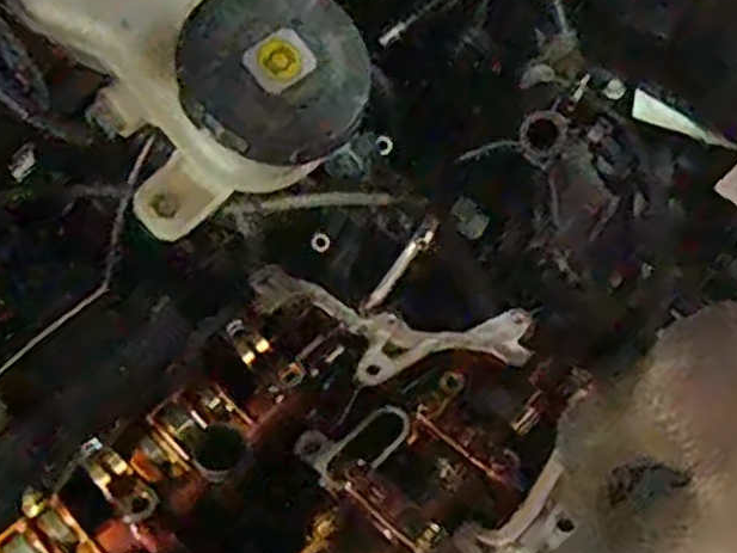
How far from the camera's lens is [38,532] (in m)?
0.42

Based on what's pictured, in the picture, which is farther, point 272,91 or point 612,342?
point 612,342

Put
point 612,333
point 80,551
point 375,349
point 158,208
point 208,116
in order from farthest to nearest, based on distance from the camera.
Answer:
point 612,333, point 375,349, point 80,551, point 158,208, point 208,116

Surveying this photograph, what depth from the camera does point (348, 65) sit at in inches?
13.11

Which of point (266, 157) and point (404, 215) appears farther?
point (404, 215)

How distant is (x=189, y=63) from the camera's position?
321mm

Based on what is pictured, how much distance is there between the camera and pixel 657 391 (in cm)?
30.3

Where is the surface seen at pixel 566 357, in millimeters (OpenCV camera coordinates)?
(119, 49, 527)

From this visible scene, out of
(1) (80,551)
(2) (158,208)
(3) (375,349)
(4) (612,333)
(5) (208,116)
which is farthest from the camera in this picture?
(4) (612,333)

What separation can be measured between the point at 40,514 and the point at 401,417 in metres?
0.18

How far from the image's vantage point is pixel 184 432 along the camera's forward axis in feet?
1.46

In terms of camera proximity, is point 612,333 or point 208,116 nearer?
point 208,116

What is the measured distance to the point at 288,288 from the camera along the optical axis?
1.645 feet

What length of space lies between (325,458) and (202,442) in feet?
0.21

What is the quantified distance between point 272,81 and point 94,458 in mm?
217

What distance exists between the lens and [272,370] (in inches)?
18.17

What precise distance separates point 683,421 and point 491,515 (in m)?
0.13

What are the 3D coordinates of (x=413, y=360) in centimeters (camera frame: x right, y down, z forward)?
(2.4, 4.4, 46.1)

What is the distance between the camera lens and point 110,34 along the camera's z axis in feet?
1.13

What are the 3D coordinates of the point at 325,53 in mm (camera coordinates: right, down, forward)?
(-16, -83, 330)

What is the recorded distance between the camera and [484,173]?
533 millimetres

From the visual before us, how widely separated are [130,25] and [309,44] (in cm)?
7.3

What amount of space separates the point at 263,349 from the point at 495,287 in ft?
0.50
